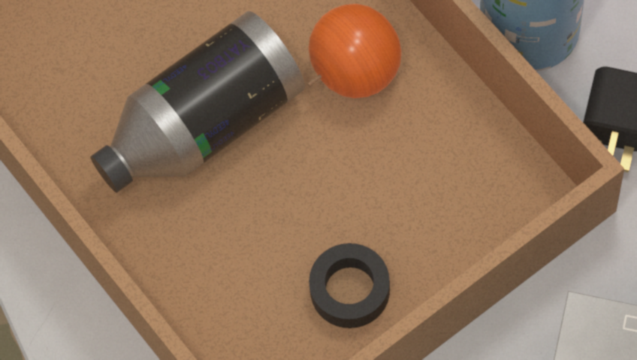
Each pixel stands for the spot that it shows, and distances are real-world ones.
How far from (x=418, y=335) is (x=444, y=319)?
23 millimetres

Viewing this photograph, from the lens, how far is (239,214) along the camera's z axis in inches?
64.72

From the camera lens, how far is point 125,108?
1.622 m

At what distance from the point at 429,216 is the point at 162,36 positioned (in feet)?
0.746

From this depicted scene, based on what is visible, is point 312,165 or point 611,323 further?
point 312,165

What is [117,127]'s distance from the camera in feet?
5.329

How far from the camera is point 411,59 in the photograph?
1682 mm

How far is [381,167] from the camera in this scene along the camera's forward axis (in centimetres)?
165.2

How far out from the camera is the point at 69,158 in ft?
5.460

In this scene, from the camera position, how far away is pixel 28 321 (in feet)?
5.330

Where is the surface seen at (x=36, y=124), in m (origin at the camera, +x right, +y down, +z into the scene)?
(-0.192, -0.038, 1.675)

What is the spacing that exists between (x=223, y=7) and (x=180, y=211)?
0.505 feet

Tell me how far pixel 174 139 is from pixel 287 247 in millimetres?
107

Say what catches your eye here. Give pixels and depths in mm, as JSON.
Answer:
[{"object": "bottle", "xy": [200, 104], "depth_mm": 1606}]

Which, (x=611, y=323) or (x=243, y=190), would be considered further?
(x=243, y=190)

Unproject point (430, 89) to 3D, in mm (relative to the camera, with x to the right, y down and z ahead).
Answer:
(76, -62, 1672)

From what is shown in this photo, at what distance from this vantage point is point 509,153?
5.420 feet
